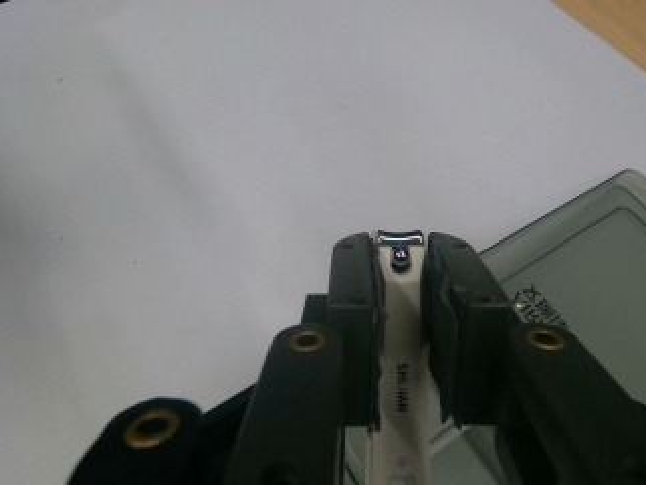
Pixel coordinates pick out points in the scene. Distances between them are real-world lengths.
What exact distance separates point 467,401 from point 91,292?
208mm

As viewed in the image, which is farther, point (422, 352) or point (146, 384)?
point (146, 384)

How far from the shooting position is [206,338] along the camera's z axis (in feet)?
0.69

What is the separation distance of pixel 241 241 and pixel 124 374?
0.08 meters

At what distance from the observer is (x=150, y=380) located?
20.5cm

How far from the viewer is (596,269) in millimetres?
206

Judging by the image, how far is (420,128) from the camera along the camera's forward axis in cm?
25.8

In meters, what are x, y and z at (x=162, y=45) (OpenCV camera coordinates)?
(-0.107, -0.133, 0.305)

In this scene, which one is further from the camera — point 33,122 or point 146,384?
point 33,122

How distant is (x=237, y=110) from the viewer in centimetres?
27.5

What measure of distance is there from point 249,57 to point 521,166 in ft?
0.61

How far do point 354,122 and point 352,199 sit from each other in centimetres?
5.4

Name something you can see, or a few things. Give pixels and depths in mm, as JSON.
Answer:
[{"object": "nail clipper", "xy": [400, 384], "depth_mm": 85}]

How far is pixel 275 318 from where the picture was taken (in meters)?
0.21

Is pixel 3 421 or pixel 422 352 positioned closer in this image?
pixel 422 352

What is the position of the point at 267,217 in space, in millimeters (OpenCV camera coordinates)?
(-29, -13, 239)

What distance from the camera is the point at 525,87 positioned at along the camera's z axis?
0.873 feet

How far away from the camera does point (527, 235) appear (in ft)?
0.70
